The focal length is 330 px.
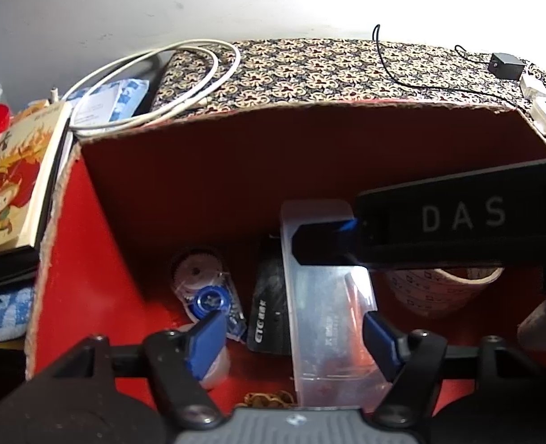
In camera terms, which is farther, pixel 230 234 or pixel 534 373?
pixel 230 234

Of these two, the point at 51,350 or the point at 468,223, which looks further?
the point at 51,350

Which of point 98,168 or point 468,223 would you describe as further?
point 98,168

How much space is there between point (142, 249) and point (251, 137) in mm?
115

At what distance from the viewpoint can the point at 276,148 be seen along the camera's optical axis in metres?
0.186

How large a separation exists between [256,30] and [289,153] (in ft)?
1.342

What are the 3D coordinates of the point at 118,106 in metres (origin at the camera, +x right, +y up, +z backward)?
(-0.218, 0.161, -0.410)

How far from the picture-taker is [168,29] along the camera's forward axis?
0.468 metres

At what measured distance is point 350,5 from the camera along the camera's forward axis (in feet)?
1.502

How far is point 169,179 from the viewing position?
0.187m

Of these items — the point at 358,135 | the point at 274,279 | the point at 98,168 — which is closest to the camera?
the point at 98,168

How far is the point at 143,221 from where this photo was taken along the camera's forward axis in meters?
0.207

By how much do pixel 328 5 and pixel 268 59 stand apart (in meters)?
0.151

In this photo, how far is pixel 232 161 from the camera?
0.613ft

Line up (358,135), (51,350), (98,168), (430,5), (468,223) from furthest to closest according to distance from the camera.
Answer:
(430,5), (358,135), (98,168), (51,350), (468,223)

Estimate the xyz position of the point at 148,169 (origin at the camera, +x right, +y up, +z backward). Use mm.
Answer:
(-71, 30, -178)

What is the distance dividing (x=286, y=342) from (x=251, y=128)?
12.6cm

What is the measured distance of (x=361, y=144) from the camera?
7.60 inches

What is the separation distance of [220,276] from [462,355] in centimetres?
17.8

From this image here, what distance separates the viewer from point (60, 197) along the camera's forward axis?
0.441ft

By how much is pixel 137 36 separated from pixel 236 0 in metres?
0.176

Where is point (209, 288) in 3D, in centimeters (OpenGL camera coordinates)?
(-4.4, -4.5, -22.5)

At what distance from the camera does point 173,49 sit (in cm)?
48.8
